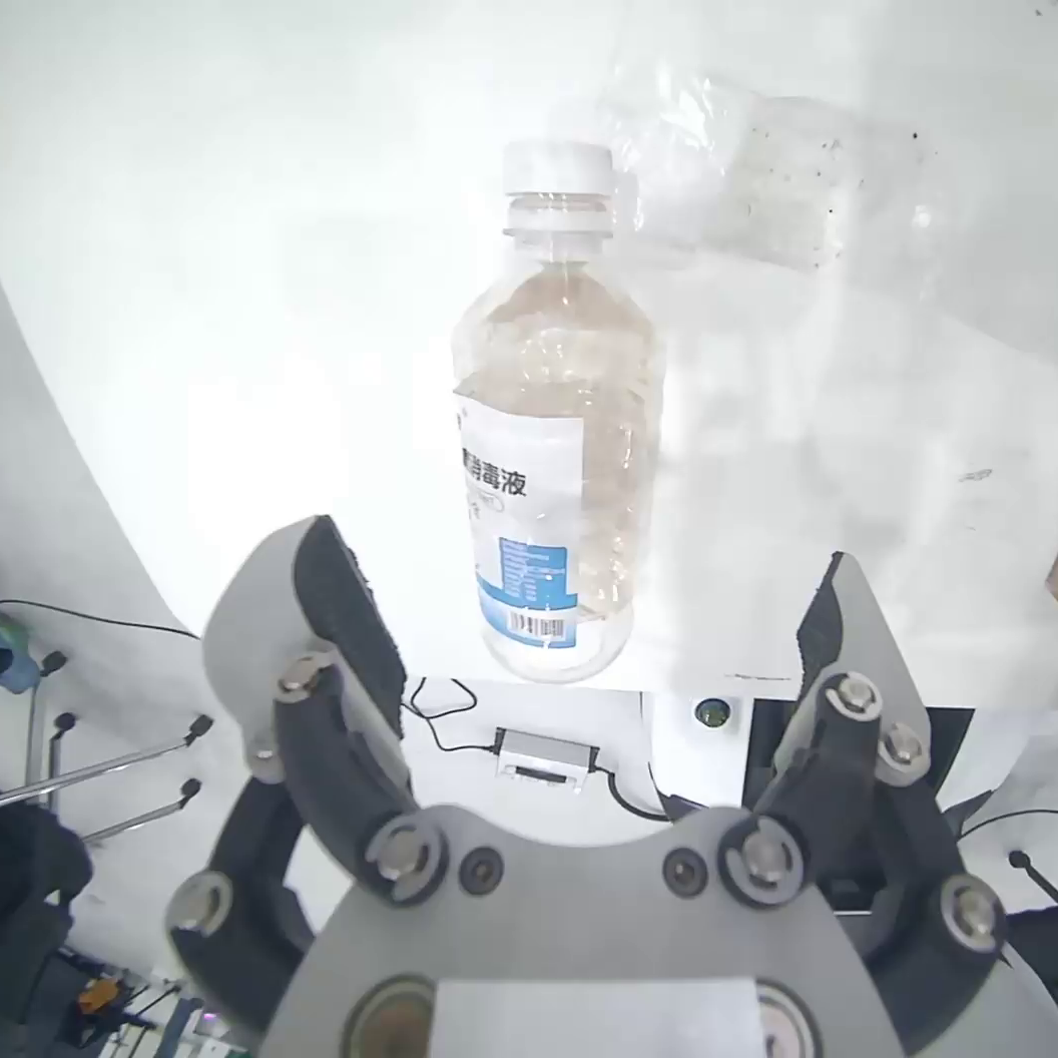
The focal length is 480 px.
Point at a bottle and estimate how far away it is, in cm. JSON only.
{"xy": [558, 376], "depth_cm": 13.9}
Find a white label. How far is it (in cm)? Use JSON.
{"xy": [522, 464], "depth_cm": 14.6}
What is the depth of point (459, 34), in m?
0.136
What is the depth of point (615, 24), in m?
0.133
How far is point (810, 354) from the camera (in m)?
0.179
